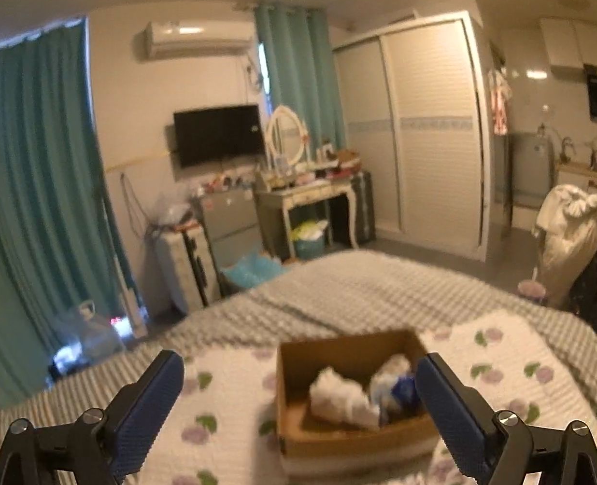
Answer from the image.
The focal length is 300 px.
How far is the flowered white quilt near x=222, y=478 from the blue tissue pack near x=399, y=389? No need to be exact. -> 11 in
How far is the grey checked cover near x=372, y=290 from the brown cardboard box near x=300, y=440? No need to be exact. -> 20 in
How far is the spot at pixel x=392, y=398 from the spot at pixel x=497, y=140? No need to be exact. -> 101 in
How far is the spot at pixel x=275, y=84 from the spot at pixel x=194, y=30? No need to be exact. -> 34 in
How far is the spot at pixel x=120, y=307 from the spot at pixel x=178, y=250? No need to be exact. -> 28 in
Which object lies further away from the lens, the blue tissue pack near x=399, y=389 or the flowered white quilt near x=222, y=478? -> The blue tissue pack, I'd say.
